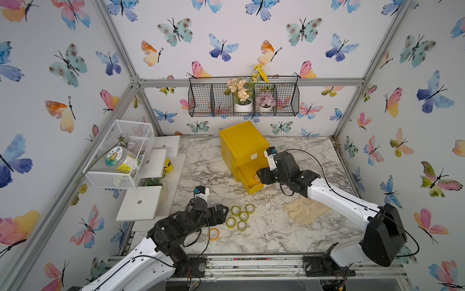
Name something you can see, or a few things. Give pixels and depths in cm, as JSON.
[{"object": "green tape roll front", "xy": [242, 225], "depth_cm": 86.4}, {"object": "yellow toy on shelf", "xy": [168, 165], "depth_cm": 99.2}, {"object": "white stepped shelf", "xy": [168, 166], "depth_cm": 99.7}, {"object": "beige work glove", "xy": [304, 211], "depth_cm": 90.0}]
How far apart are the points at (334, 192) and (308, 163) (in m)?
0.602
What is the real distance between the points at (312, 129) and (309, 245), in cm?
72.0
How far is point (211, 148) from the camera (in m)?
1.178
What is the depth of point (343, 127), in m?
1.181
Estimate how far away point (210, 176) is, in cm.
104.1
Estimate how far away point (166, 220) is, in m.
0.557
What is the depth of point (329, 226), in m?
0.862
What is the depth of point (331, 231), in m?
0.848
